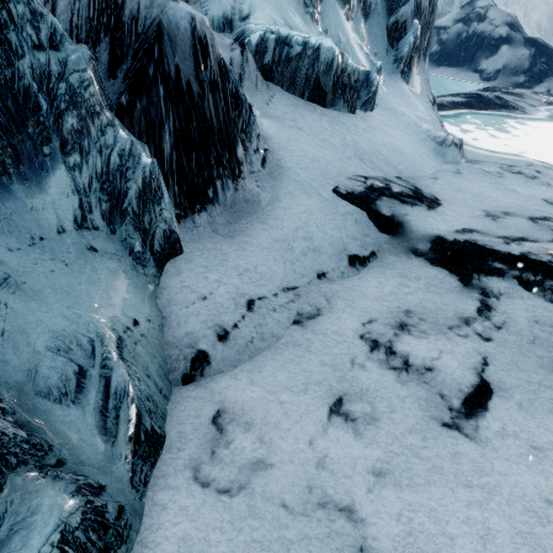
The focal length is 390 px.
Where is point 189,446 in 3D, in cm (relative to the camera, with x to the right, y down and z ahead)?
(-83, 162, 370)

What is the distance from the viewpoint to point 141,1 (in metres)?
5.36

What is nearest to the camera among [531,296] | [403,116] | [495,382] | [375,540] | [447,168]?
[375,540]

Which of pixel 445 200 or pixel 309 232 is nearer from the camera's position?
pixel 309 232

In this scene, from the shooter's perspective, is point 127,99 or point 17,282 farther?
point 127,99

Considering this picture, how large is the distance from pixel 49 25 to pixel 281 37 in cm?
675

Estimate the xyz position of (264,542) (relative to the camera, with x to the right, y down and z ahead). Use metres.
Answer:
(-0.10, 2.15, 3.12)

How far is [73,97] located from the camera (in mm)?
4157

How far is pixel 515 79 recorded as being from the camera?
118 ft

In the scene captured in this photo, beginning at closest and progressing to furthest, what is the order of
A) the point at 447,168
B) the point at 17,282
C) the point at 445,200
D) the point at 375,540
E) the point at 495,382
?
1. the point at 375,540
2. the point at 17,282
3. the point at 495,382
4. the point at 445,200
5. the point at 447,168

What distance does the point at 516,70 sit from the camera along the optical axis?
3607 centimetres

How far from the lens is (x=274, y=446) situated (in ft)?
12.4

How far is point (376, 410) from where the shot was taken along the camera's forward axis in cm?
418

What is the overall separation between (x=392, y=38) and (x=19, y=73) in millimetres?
15233

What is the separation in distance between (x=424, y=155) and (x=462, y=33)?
36641 millimetres

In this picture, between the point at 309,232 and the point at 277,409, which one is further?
the point at 309,232

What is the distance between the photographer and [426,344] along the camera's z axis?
16.4 ft

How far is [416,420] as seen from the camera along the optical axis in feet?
13.5

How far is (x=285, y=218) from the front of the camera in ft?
22.5

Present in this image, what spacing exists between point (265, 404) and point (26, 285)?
8.33 ft

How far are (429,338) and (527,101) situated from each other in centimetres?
3118

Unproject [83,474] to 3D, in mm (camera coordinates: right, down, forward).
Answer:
(-1413, 1452, 2832)

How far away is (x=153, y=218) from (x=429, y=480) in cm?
403
